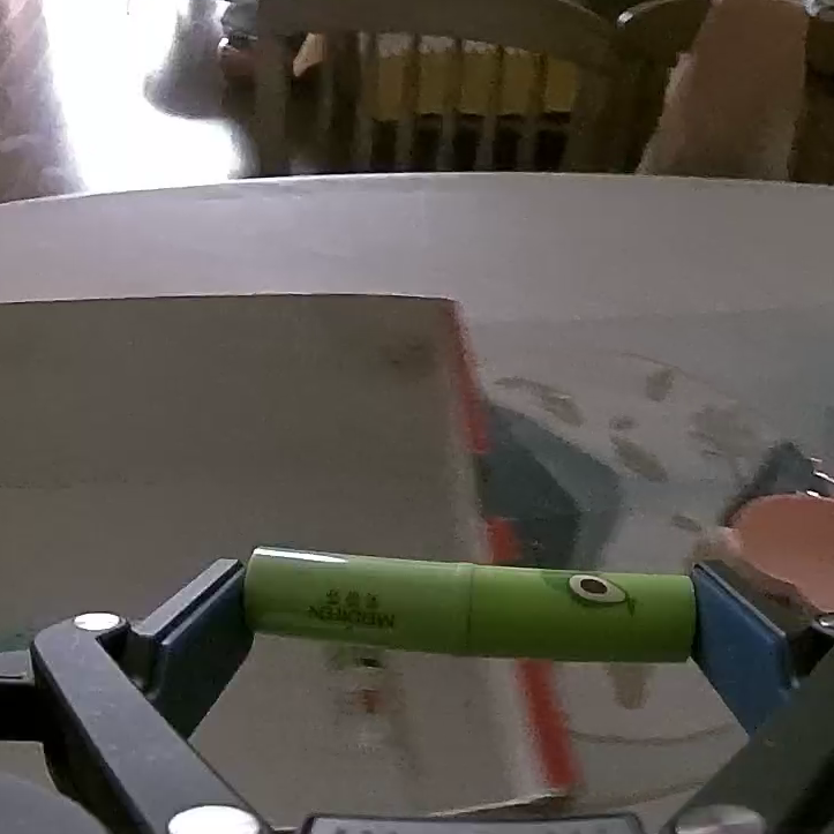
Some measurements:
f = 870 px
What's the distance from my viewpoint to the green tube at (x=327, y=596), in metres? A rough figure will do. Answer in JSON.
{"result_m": 0.15}
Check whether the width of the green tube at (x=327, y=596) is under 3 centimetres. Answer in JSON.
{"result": true}
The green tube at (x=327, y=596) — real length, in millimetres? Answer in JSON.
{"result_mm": 79}
